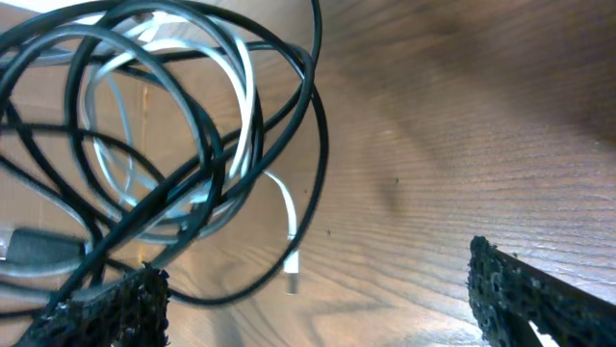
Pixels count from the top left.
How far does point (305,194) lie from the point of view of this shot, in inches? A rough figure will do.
12 in.
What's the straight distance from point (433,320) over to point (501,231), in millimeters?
73 mm.
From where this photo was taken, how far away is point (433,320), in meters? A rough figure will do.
0.20 m.
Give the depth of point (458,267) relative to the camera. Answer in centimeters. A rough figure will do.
19 cm.
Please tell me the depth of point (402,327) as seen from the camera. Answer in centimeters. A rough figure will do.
22 cm.
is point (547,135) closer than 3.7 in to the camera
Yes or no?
No.
